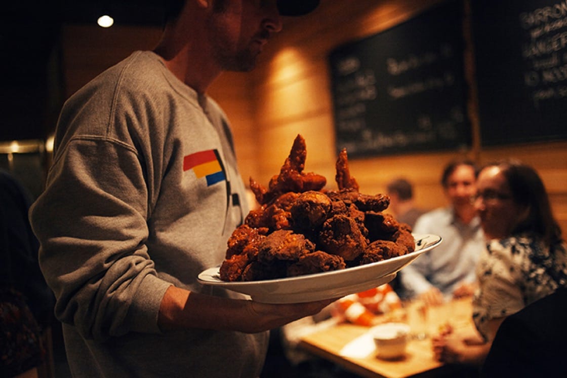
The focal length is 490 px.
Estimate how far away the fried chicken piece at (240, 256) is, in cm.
88.7
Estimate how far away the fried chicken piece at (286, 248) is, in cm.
81.3
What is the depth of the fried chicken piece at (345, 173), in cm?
104.5
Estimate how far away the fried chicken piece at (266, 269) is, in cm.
84.6
